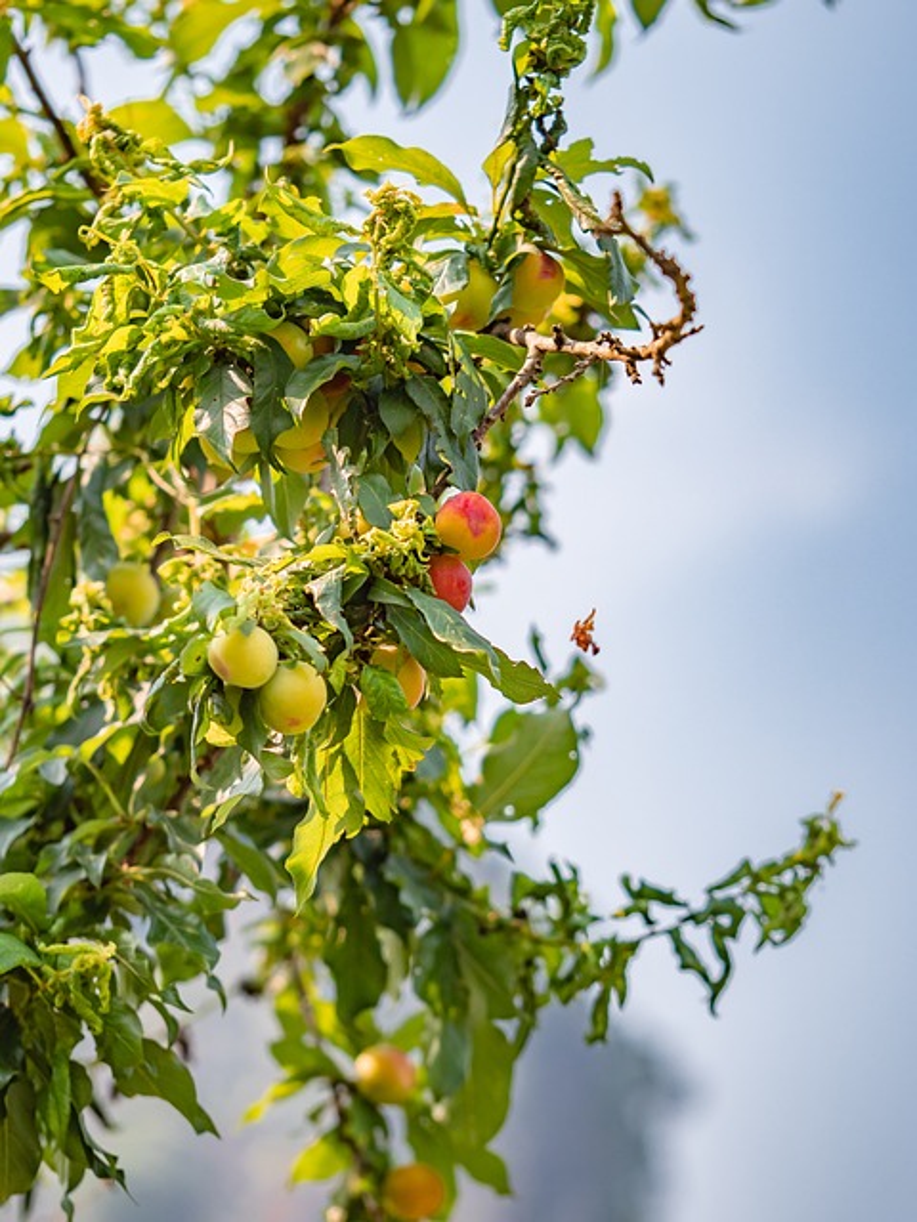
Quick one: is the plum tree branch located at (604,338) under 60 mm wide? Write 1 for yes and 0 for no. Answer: 0
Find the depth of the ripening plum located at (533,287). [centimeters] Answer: 131.3
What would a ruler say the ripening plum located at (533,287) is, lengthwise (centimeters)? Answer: 4.0
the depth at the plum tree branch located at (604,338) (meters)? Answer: 1.191
